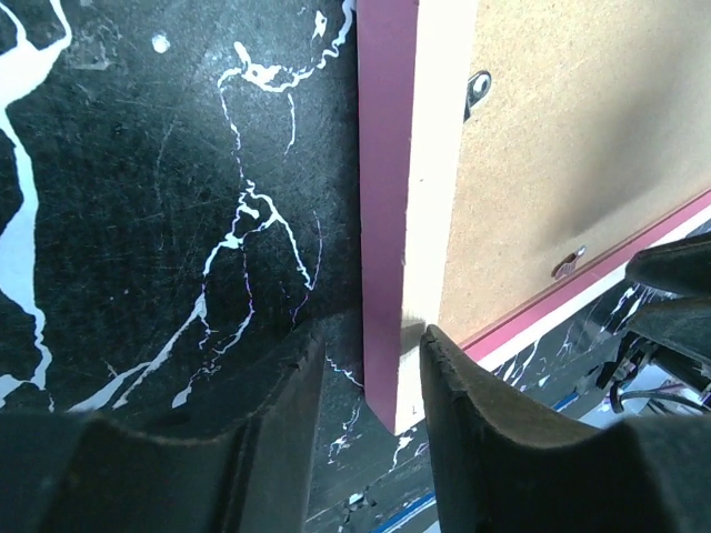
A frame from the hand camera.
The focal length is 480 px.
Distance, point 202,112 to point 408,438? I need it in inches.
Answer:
about 7.8 in
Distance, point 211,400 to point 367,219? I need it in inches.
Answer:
about 2.5 in
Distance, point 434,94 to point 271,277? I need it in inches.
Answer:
about 2.4 in
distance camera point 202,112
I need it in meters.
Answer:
about 0.095 m
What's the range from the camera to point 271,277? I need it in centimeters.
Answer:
about 12.8 cm
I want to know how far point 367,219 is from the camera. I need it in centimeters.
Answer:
about 13.0 cm
